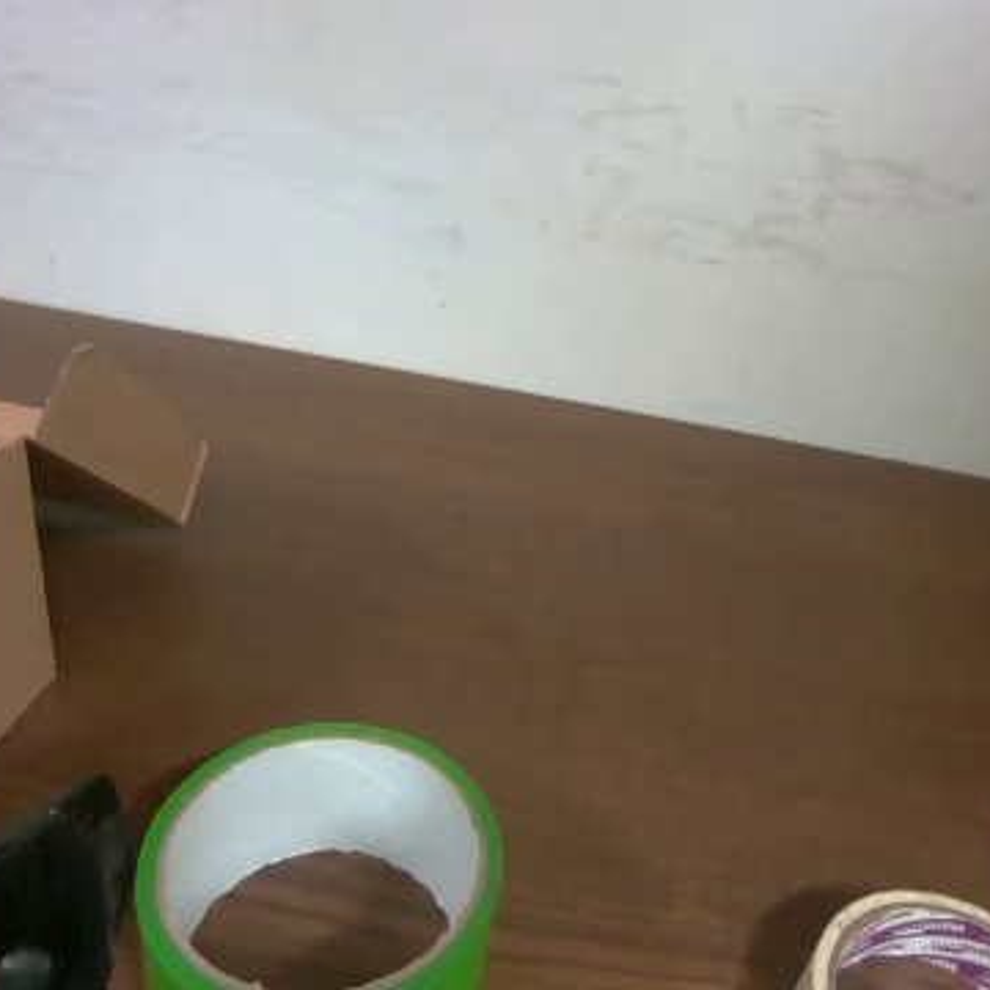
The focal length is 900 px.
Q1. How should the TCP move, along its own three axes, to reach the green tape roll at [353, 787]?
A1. 2.5 inches to the left, 4.5 inches down, 5.1 inches forward

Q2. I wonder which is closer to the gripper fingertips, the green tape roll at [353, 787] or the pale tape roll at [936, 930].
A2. green tape roll

